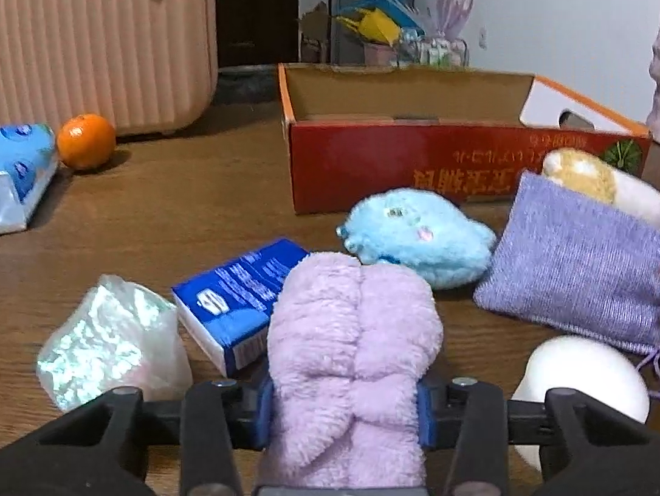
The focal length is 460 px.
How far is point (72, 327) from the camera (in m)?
0.156
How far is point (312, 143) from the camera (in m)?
0.306
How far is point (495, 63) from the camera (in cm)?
168.9
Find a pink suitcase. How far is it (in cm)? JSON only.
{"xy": [106, 24], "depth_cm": 39.3}
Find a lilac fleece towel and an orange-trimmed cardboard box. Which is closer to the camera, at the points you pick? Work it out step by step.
Lilac fleece towel: pixel (353, 335), depth ~ 13.3 cm
Orange-trimmed cardboard box: pixel (457, 134), depth ~ 31.6 cm
Depths: 13.3 < 31.6
Answer: lilac fleece towel
